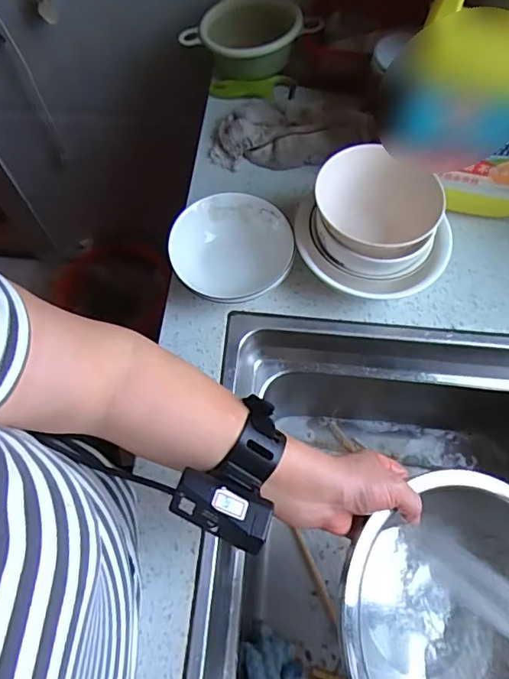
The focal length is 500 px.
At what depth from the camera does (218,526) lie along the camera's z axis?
0.358 meters

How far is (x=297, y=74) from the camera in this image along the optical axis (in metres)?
0.710

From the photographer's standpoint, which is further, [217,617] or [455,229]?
[455,229]

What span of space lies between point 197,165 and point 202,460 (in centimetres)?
44.2

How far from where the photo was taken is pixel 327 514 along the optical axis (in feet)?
1.351

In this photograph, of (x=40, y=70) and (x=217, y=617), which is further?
(x=40, y=70)

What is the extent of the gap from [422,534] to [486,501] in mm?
84

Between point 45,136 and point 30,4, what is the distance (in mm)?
298

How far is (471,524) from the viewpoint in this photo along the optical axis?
519mm

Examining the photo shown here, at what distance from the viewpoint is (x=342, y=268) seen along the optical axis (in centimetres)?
54.1

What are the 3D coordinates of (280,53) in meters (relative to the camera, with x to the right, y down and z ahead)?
(0.036, -0.399, 0.672)

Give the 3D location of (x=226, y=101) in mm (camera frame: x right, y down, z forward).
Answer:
(-41, -348, 708)

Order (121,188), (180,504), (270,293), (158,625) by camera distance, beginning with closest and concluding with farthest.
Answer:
(180,504) < (158,625) < (270,293) < (121,188)

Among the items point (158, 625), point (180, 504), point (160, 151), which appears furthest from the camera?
point (160, 151)

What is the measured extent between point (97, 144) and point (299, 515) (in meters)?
0.894

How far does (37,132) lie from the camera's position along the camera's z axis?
3.268ft

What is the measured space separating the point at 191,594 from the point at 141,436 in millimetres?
181

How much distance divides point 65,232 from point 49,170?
0.207 metres

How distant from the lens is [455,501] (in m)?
0.506

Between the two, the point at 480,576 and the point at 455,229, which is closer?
the point at 480,576

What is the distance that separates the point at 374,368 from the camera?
1.974ft

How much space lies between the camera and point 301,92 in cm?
70.0

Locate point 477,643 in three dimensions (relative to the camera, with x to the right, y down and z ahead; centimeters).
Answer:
(21.1, 28.5, 50.6)
